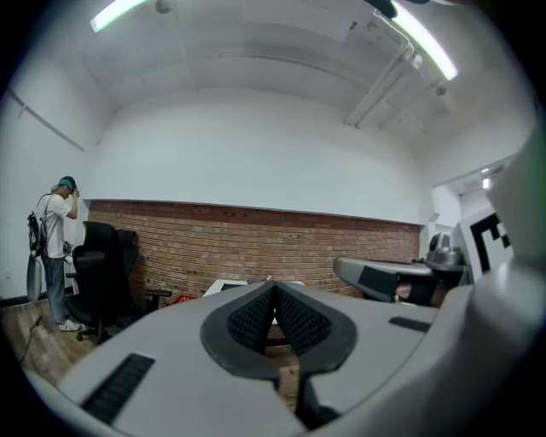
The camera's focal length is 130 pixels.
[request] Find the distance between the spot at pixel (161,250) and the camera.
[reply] 105.2 centimeters.
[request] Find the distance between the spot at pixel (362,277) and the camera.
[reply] 10.7 centimeters.
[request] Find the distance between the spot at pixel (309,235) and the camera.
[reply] 129.7 centimeters.
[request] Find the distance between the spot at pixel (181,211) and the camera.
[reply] 114.1 centimeters.
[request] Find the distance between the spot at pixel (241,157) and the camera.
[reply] 115.7 centimeters.
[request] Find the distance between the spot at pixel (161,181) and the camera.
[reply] 100.8 centimeters.
